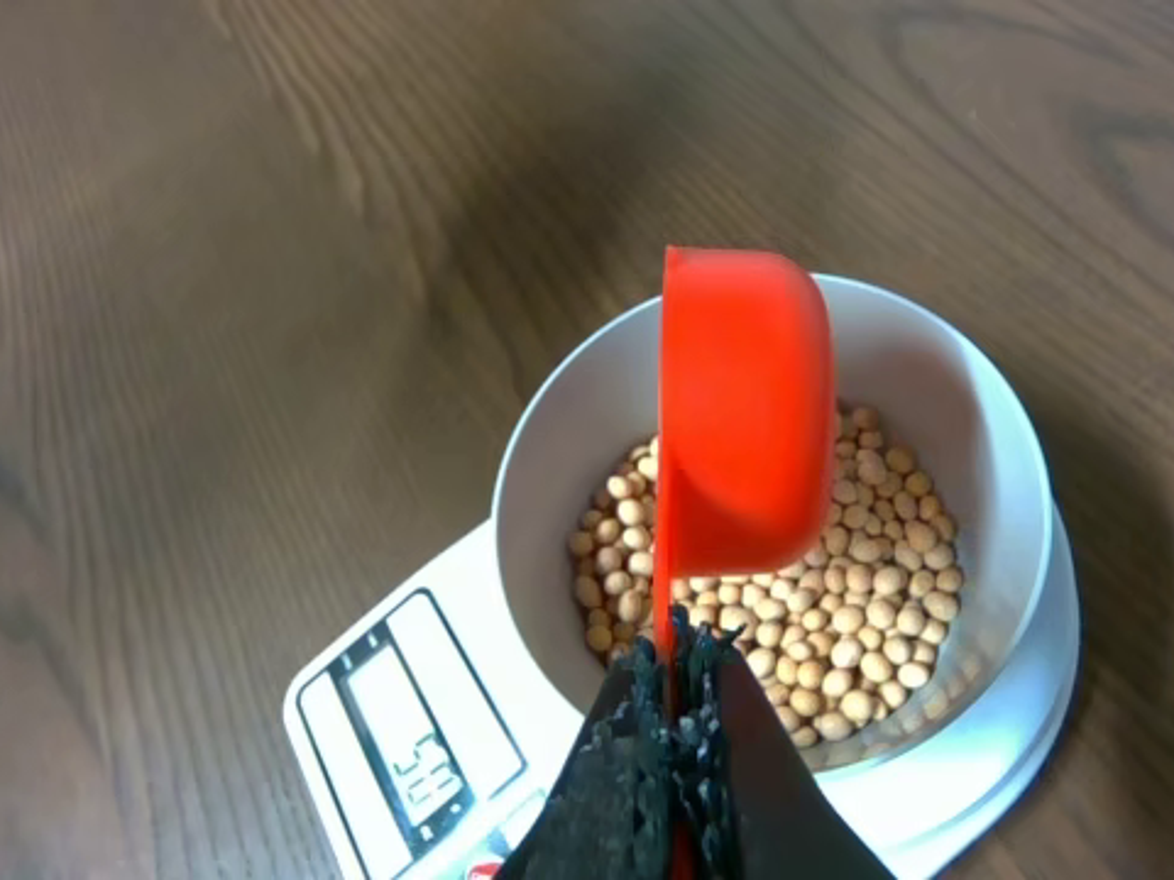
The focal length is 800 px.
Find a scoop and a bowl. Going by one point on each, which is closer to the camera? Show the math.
Scoop: pixel (747, 377), depth ≈ 12.8 cm
Bowl: pixel (915, 370), depth ≈ 19.3 cm
Comparison: 12.8 < 19.3
Answer: scoop
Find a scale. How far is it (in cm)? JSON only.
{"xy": [431, 722], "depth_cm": 23.2}
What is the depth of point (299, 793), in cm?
25.0
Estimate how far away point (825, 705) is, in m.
0.182
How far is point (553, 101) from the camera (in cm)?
39.3
